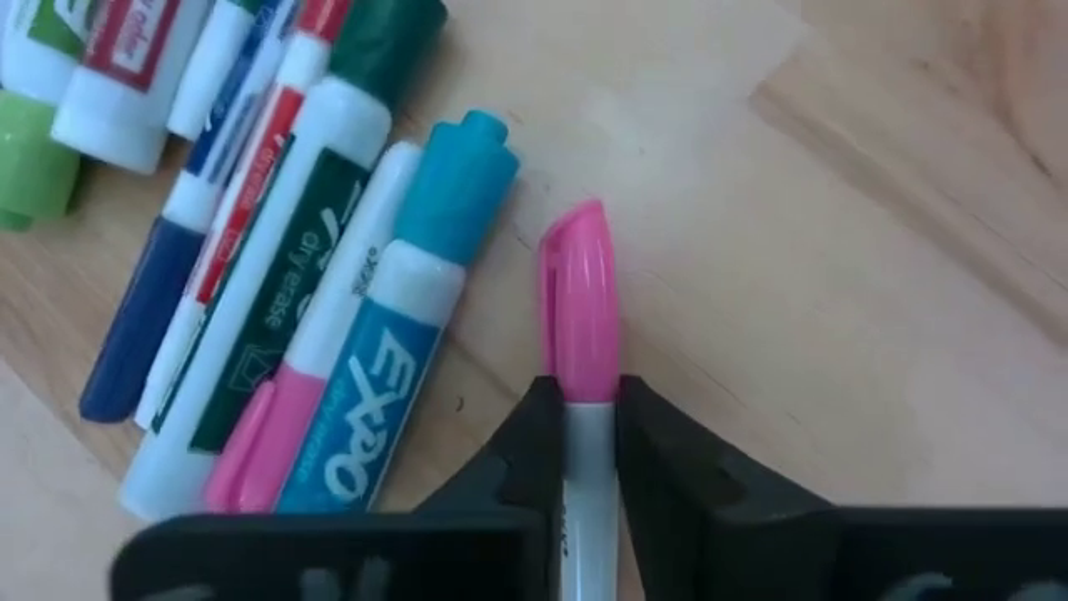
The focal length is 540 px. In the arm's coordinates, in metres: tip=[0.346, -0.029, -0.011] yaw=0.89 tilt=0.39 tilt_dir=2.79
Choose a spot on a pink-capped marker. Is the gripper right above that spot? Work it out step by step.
Pink-capped marker: pixel (579, 286)
Spot straight below the gripper: (589, 392)
Offset right in the image: about -0.001 m
Offset up in the image: about 0.021 m
Image right, in the arm's axes = (cos(yaw), sin(yaw)) = (cos(0.89), sin(0.89)) = (0.629, 0.777)
Image up, in the arm's axes = (-sin(yaw), cos(yaw)) = (-0.777, 0.629)
Move = offset right * image right + offset up * image up = -0.001 * (0.629, 0.777) + 0.021 * (-0.777, 0.629) = (-0.017, 0.012) m
Goal = tip + move = (0.346, -0.029) + (-0.017, 0.012) = (0.329, -0.017) m
Length of the move = sqrt((-0.017)^2 + 0.012^2) = 0.021 m
Lined up (within 0.02 m)? 0.021 >= 0.02, so no
